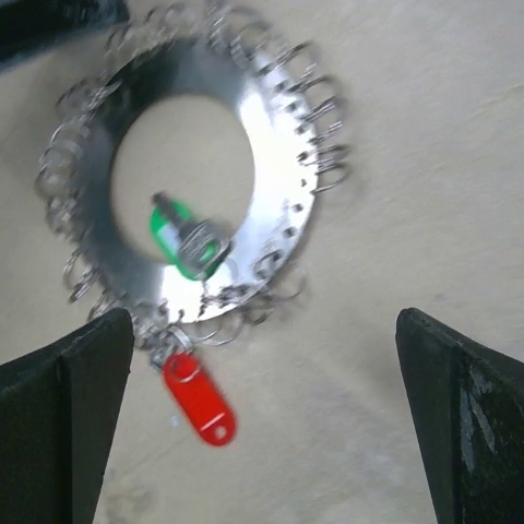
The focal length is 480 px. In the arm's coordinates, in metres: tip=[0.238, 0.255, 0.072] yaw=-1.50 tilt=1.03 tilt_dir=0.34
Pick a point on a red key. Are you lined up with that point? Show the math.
Red key: pixel (188, 381)
Spot straight below the gripper: (323, 314)
Error right in the picture ≈ -0.066 m
Error up in the picture ≈ -0.032 m
Picture right, in the arm's axes = (cos(yaw), sin(yaw)) = (cos(-1.50), sin(-1.50)) = (0.071, -0.997)
Picture up, in the arm's axes = (-sin(yaw), cos(yaw)) = (0.997, 0.071)
Move = error right × picture right + error up × picture up = -0.066 × (0.071, -0.997) + (-0.032) × (0.997, 0.071) = (-0.037, 0.064) m
Goal = tip + move = (0.238, 0.255) + (-0.037, 0.064) = (0.201, 0.319) m
Length of the move = √((-0.037)² + 0.064²) = 0.074 m
Lined up (within 0.02 m)? 0.074 ≥ 0.02, so no
